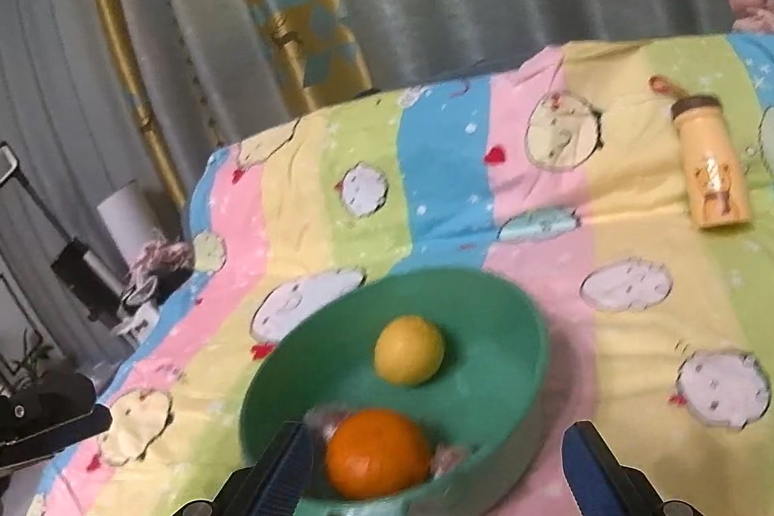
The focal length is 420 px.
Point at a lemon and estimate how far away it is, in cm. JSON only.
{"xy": [409, 346], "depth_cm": 31.8}
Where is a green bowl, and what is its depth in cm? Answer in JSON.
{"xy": [482, 399], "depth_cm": 30.9}
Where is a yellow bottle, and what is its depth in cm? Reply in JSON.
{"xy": [717, 189], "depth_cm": 33.8}
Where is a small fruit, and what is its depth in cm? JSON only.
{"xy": [375, 454], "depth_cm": 23.8}
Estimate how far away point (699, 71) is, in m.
0.370
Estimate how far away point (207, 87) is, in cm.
88.3
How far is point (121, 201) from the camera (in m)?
0.961
